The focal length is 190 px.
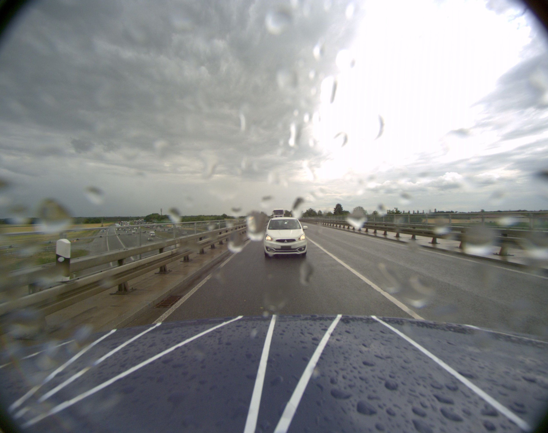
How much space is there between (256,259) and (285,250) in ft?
4.53

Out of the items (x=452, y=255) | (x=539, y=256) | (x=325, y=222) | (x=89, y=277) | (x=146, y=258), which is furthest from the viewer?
(x=325, y=222)

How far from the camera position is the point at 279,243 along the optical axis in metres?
6.78

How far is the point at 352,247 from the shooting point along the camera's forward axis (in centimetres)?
967

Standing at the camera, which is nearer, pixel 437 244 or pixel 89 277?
pixel 89 277

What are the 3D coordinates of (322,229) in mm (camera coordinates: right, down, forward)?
(5183, 1195, 20950)

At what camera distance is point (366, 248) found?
907 cm

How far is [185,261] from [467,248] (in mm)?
10933

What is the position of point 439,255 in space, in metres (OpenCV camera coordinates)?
(6.15, 1.36, 7.20)

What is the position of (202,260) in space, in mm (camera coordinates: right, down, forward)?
(-2685, 1558, 7155)

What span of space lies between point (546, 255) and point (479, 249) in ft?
9.91

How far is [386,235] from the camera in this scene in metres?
12.6

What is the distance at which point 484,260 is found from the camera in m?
6.08

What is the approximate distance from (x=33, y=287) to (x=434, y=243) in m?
12.0

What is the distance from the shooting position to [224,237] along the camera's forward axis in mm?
9948

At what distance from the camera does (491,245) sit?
6.18m

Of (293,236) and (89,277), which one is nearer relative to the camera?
(89,277)

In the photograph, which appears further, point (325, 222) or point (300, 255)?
point (325, 222)

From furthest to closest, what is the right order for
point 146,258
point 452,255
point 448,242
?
point 448,242, point 452,255, point 146,258

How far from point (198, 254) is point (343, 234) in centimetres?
1175

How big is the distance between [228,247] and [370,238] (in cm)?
911

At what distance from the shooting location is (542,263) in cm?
546

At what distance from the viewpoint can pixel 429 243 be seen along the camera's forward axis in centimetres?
950
